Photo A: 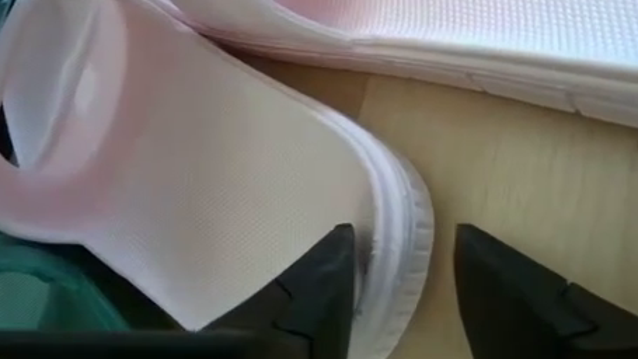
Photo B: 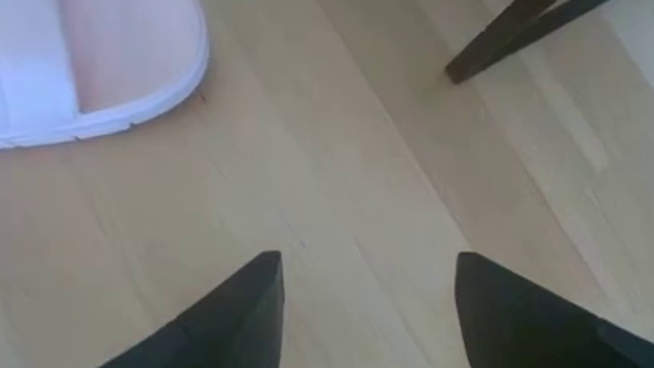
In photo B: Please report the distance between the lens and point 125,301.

22.2 cm

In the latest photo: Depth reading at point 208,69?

24.8 cm

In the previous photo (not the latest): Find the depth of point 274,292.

7.4 cm

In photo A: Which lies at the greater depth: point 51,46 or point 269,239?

point 51,46

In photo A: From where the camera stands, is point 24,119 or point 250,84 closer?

point 250,84

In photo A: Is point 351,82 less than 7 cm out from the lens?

no

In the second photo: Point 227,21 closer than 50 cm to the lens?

yes

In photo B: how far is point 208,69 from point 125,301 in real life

11.1 cm

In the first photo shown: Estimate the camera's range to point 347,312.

9.4 cm

